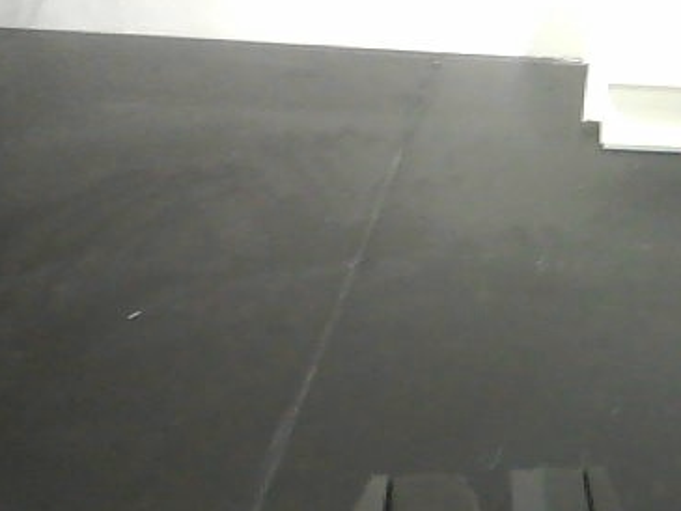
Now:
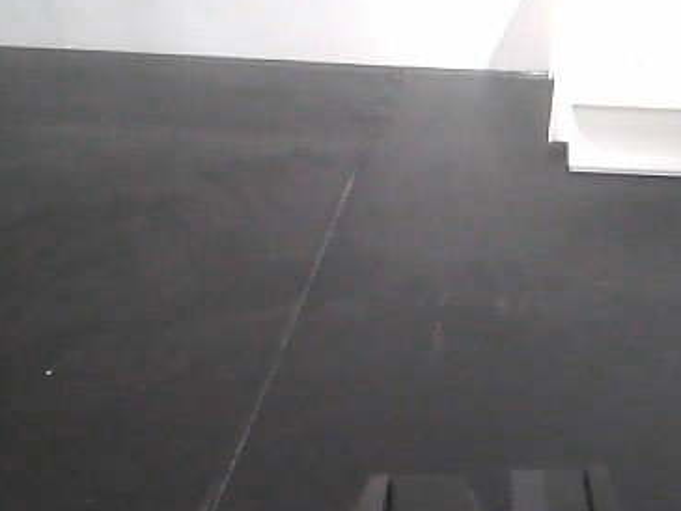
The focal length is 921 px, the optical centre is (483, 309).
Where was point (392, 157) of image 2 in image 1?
[436, 134]
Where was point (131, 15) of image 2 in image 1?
[189, 3]
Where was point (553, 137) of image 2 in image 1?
[586, 116]
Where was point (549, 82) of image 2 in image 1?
[583, 68]
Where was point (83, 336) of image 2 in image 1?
[163, 284]
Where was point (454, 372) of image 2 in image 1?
[498, 320]
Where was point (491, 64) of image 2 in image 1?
[528, 51]
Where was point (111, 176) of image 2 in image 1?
[177, 148]
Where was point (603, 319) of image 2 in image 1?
[634, 278]
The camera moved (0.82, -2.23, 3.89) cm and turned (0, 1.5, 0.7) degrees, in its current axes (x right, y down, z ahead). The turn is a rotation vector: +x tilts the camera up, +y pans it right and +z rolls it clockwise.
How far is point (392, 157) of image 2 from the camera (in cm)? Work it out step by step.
Same point in image 1: (436, 134)
Lens distortion: small
With the camera's turn undone = (436, 134) rotated by (0, -1.5, -0.7) degrees = (410, 134)
Shift in y = 134 - 157 = -23 px
Pixels from centre = 134 - 309 = -175 px
Depth = (focal length * move down - pixels from centre * move ahead) / shift = (921 * (-2.23) - (-175) * 3.89) / (-23) = (-2053.83 - (-680.75)) / (-23) = -1373.08 / (-23) = 59.7 cm
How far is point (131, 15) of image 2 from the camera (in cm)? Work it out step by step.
Same point in image 1: (189, 3)
Lens distortion: small
With the camera's turn undone = (189, 3) rotated by (0, -1.5, -0.7) degrees = (158, 4)
Shift in x = 158 - 131 = 27 px
Pixels from centre = 158 - 483 = -325 px
Depth = (focal length * move right - pixels from centre * move ahead) / shift = (921 * 0.82 - (-325) * 3.89) / 27 = (755.22 - (-1264.25)) / 27 = 2019.47 / 27 = 74.8 cm
